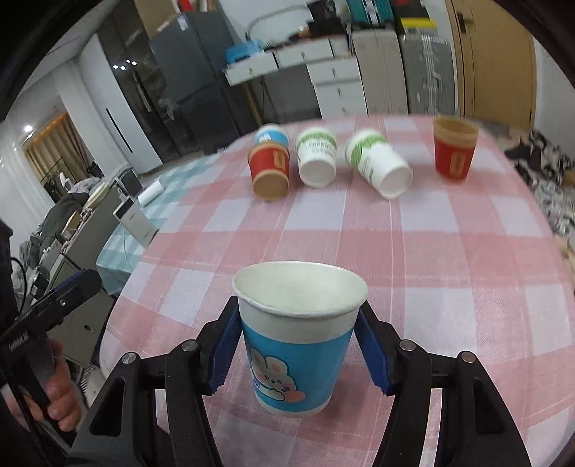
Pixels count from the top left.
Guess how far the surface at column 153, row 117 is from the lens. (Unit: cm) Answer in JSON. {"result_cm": 173.3}
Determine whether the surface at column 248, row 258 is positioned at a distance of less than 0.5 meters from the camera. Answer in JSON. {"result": true}
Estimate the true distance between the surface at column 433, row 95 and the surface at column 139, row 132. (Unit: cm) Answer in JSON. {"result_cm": 297.0}
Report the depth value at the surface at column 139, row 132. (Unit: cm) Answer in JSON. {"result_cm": 187.6}
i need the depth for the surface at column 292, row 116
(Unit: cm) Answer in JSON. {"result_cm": 190.7}
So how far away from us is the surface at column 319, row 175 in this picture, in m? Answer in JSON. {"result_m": 0.310}
